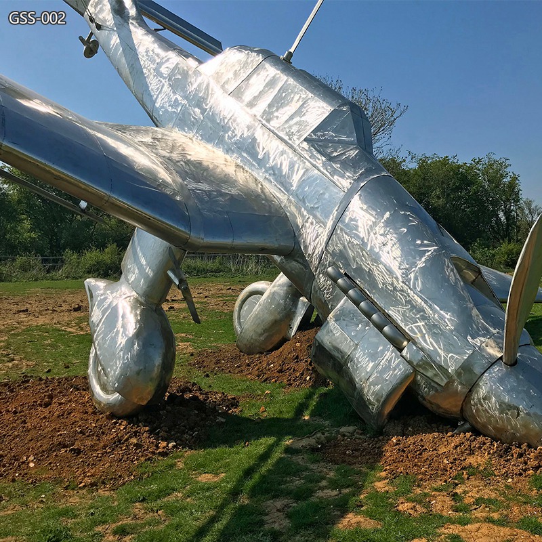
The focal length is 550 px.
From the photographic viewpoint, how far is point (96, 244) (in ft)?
139

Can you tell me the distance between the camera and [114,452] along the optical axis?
588cm

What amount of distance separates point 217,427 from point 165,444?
0.77 m

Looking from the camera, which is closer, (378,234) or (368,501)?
(368,501)

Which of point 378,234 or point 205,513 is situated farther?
point 378,234

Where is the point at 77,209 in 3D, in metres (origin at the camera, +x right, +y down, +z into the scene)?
(-2.05, -0.65, 5.89)

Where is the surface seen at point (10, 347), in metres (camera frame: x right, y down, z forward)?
(-5.38, 1.59, 11.46)

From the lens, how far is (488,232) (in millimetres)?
39719

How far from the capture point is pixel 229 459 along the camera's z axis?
5.72m

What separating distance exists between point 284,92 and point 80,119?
8.46 feet

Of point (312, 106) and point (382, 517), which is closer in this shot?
point (382, 517)

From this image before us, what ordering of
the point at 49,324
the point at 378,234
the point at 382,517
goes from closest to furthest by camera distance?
the point at 382,517 → the point at 378,234 → the point at 49,324

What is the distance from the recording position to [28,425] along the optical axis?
6453 millimetres

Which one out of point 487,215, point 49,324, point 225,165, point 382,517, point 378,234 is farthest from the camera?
point 487,215

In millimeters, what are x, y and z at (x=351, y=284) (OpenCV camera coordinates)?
(799, 130, 5477)

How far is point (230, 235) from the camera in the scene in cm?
521

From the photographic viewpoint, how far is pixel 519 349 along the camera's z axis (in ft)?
16.2

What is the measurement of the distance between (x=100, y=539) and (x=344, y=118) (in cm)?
489

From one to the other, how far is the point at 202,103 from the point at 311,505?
5.15 meters

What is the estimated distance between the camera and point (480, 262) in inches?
1162

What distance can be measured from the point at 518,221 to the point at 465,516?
4127 cm

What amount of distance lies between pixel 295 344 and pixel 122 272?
372 centimetres

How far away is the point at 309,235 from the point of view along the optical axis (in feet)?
19.3
